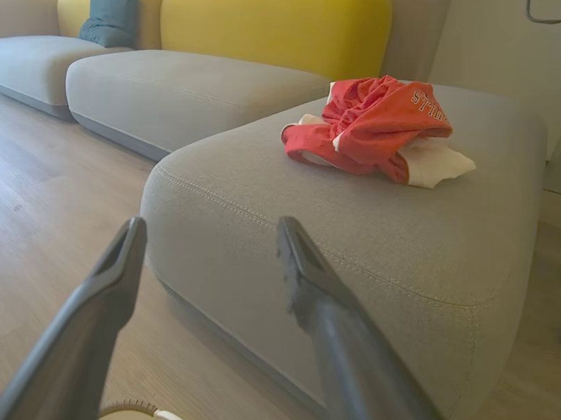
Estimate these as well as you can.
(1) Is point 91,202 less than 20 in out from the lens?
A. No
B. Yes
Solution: A. No
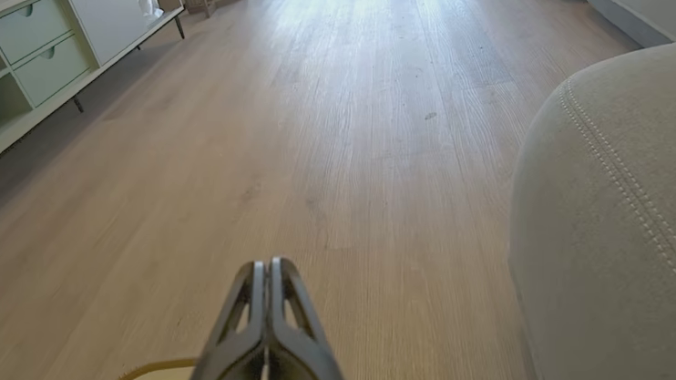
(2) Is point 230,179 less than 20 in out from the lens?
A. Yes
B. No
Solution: B. No
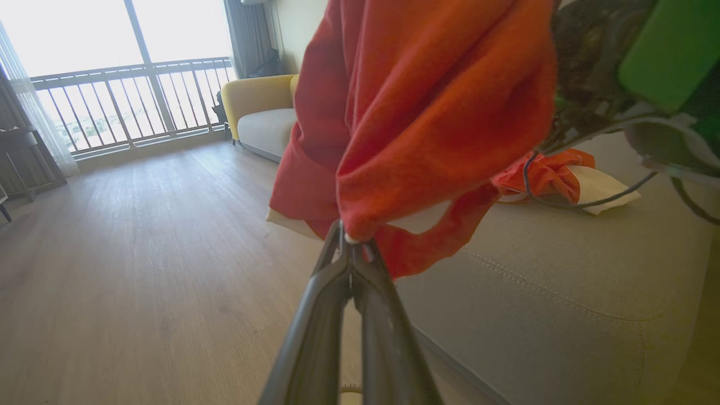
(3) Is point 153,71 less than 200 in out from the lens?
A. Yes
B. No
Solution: A. Yes
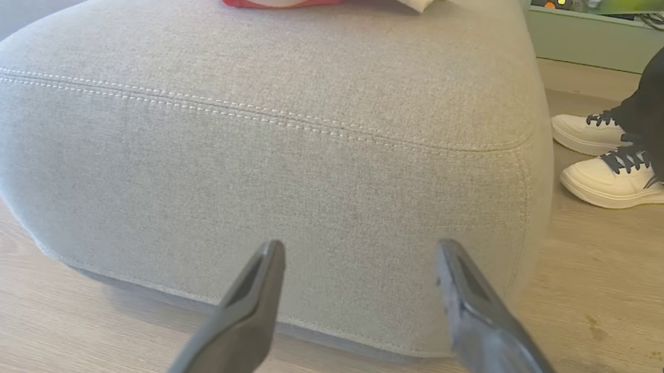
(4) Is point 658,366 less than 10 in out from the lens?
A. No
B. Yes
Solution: A. No
